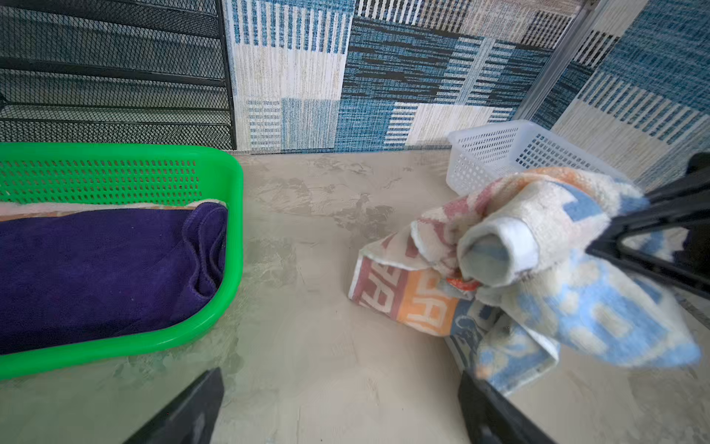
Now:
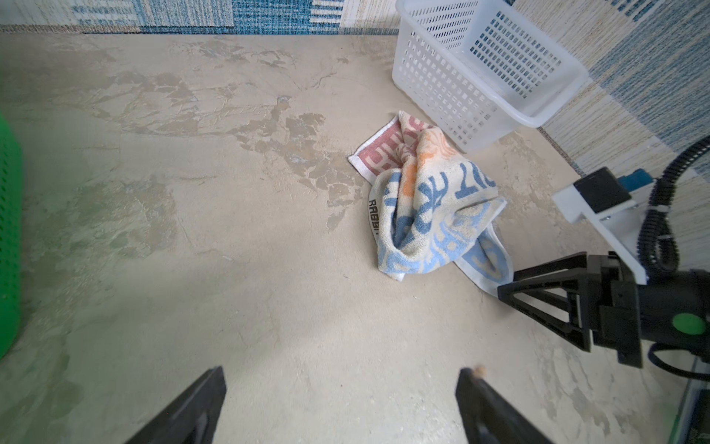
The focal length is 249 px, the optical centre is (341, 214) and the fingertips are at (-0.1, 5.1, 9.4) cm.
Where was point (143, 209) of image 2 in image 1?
[279, 258]
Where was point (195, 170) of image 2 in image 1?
[308, 237]
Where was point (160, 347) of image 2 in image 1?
[285, 346]
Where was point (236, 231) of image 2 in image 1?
[332, 279]
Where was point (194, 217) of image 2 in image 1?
[307, 267]
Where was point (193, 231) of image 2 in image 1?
[306, 276]
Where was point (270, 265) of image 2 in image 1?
[352, 306]
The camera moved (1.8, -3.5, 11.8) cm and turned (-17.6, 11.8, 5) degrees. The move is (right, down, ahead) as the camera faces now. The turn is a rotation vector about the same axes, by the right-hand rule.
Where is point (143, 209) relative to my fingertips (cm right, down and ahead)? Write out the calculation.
Same point in image 1: (279, 258)
Lens distortion: small
With the camera's turn undone = (279, 258) rotated by (17.6, -11.8, -5) degrees = (222, 189)
Disparity in x = 222 - 143 = 79 px
Pixels from centre = 222 - 341 = -119 px
Depth = (focal length * move right - pixels from centre * move ahead) / disparity = (249 * 1.8 - (-119) * 11.8) / 79 = (448.2 - (-1404.2)) / 79 = 1852.4 / 79 = 23.4 cm
Right of the camera = (x - centre x) * depth / focal length = (143 - 341) * 23.4 / 249 = -18.6 cm
Down from the camera = (y - centre y) * depth / focal length = (209 - 214) * 23.4 / 249 = -0.5 cm
From the fingertips = (right, down, depth) - fingertips = (-18.6, -0.5, 23.4) - (-0.1, 5.1, 9.4) = (-18.5, -5.6, 14.0) cm
Would closing now pinch that exact spot? no
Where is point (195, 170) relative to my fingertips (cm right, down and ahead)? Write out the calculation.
Same point in image 1: (308, 237)
Lens distortion: small
With the camera's turn undone = (308, 237) rotated by (17.6, -11.8, -5) degrees = (251, 164)
Disparity in x = 251 - 195 = 56 px
Pixels from centre = 251 - 341 = -90 px
Depth = (focal length * move right - pixels from centre * move ahead) / disparity = (249 * 1.8 - (-90) * 11.8) / 56 = (448.2 - (-1062)) / 56 = 1510.2 / 56 = 27.0 cm
Right of the camera ≈ -15.8 cm
Down from the camera ≈ -4.4 cm
From the fingertips = (right, down, depth) - fingertips = (-15.8, -4.4, 27.0) - (-0.1, 5.1, 9.4) = (-15.7, -9.5, 17.6) cm
Would closing now pinch that exact spot? no
